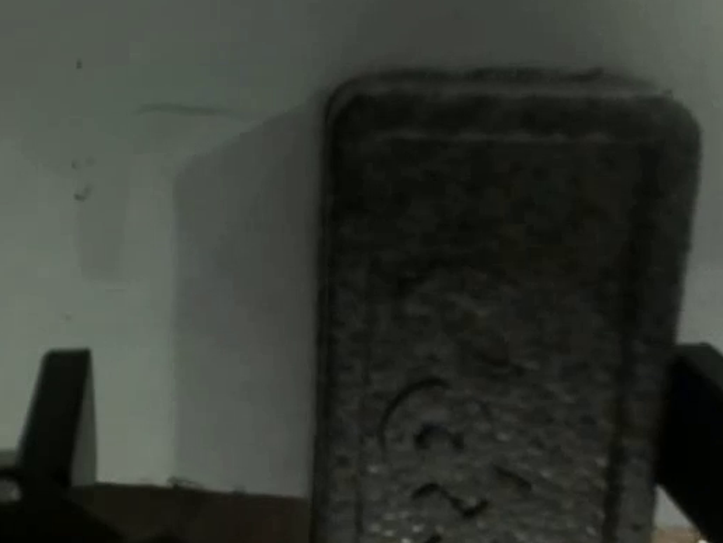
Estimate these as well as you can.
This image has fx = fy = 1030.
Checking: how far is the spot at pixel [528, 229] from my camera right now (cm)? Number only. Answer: 14.9
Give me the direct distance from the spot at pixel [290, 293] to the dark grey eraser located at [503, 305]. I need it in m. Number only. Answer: 0.045
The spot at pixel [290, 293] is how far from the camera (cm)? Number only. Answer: 18.3
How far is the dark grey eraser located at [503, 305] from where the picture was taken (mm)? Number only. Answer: 151
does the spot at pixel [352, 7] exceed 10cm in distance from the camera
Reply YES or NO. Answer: YES
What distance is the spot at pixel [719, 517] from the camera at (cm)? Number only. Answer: 15.0
